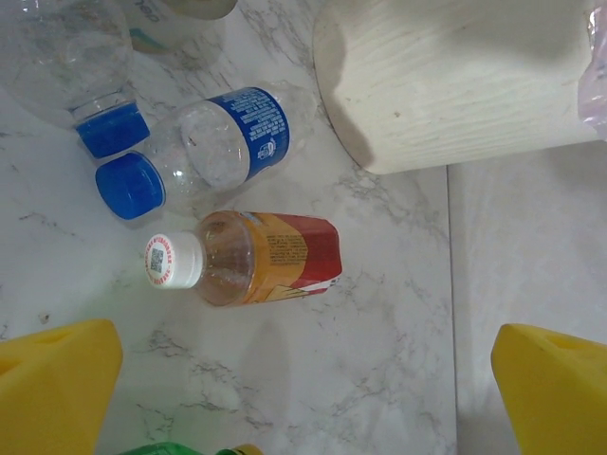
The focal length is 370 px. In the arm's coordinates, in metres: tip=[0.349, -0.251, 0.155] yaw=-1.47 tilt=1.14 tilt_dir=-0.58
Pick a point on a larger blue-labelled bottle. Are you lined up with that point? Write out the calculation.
Larger blue-labelled bottle: pixel (218, 141)
Going straight down, the gripper lands at: (68, 330)
Gap right in the image ≈ 0.036 m
Gap up in the image ≈ 0.100 m
Image right, in the arm's axes = (cos(yaw), sin(yaw)) = (cos(-1.47), sin(-1.47)) = (0.101, -0.995)
Image up, in the arm's axes = (-sin(yaw), cos(yaw)) = (0.995, 0.101)
Move = gap right × image right + gap up × image up = 0.036 × (0.101, -0.995) + 0.100 × (0.995, 0.101) = (0.103, -0.026) m
Goal = tip + move = (0.349, -0.251) + (0.103, -0.026) = (0.452, -0.277) m
Distance to move = √(0.103² + (-0.026)²) = 0.106 m
Lined up (within 0.02 m)? 0.106 ≥ 0.02, so no
